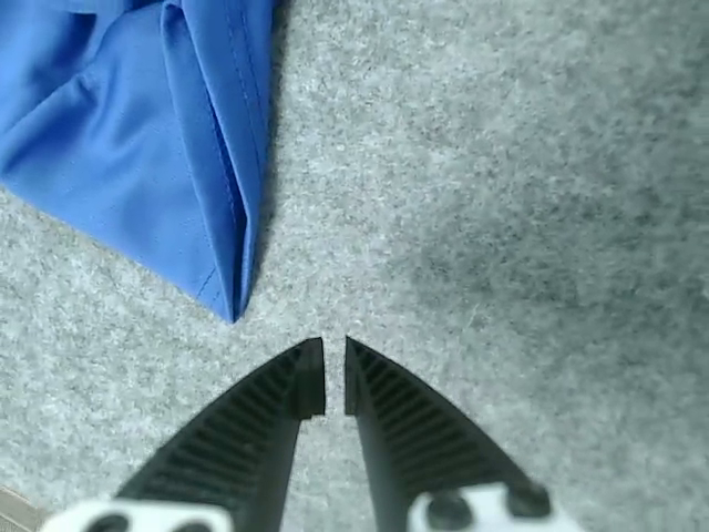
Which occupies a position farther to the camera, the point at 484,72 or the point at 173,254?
the point at 173,254

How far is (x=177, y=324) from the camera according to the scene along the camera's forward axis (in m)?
0.17

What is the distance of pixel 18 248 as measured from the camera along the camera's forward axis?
0.592ft

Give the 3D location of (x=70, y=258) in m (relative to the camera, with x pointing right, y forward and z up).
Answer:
(-0.099, 0.177, 0.003)

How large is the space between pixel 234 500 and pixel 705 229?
0.13 meters

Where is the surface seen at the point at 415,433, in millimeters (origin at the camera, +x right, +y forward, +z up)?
(12, 94, -31)

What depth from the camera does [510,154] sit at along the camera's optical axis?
0.464 feet

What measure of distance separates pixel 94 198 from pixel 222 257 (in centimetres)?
4.9

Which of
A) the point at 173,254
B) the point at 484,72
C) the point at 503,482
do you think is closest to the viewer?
the point at 503,482

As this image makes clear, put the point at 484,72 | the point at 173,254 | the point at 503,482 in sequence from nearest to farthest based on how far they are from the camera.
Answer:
1. the point at 503,482
2. the point at 484,72
3. the point at 173,254

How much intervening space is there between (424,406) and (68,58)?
151mm

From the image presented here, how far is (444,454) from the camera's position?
0.288 ft

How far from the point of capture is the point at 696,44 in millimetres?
128

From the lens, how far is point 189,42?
13.7cm

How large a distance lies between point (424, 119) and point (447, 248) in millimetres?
38

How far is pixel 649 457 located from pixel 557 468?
1.01 inches

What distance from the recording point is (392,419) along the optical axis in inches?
3.88

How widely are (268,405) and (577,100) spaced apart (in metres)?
0.11

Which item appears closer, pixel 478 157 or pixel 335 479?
pixel 478 157

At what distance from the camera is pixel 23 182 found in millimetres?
169

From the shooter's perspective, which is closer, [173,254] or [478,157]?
[478,157]

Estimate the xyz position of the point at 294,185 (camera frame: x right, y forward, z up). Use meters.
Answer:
(-0.018, 0.156, 0.026)

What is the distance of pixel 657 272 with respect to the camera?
0.453 ft
